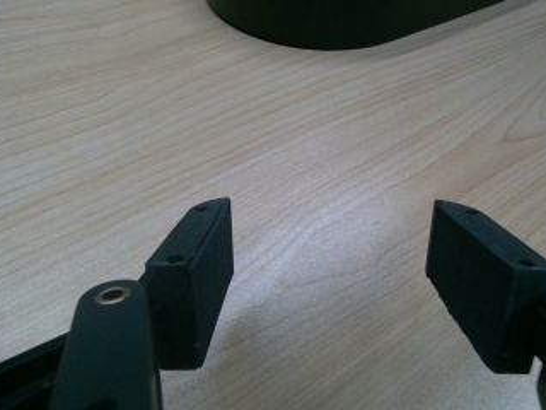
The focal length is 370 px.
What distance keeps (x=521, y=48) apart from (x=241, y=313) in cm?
23.1

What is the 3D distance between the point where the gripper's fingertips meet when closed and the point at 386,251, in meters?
0.033

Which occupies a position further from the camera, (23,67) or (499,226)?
(23,67)

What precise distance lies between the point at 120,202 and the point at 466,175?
0.468 ft

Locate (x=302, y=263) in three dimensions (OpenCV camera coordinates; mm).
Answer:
(11, 21, 130)

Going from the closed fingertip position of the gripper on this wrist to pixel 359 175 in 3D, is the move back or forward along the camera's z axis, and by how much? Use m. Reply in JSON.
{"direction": "forward", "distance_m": 0.042}

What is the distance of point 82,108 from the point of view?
0.177 meters

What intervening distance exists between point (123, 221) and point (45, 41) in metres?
0.138

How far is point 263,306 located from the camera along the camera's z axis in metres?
0.120

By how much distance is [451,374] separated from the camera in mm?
107

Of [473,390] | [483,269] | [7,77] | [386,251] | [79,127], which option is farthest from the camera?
[7,77]

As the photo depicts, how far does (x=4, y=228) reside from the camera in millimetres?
138

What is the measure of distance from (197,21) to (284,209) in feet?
0.488

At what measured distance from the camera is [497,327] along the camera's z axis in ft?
0.230

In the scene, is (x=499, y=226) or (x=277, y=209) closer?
(x=499, y=226)

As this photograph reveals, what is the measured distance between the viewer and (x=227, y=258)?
0.096 metres

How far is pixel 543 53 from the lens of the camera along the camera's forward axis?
21.4 centimetres

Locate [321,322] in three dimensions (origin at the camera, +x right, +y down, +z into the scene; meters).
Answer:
(0.016, 0.037, 0.117)

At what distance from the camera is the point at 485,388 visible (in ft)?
0.344

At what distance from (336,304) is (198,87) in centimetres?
12.7

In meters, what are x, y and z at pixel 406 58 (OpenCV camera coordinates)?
(0.077, -0.084, 0.208)

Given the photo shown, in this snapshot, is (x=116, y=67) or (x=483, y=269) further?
(x=116, y=67)

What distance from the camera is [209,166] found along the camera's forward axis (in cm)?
15.6

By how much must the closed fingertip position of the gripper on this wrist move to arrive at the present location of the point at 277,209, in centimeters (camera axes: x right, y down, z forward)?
(-1.5, -0.6, 3.1)

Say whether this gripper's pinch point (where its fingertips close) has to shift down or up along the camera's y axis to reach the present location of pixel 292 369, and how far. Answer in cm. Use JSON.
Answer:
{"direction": "down", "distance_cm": 4.1}

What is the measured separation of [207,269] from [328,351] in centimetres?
5.5

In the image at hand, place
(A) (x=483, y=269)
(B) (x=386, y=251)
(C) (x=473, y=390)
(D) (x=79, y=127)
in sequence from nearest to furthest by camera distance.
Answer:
(A) (x=483, y=269) < (C) (x=473, y=390) < (B) (x=386, y=251) < (D) (x=79, y=127)
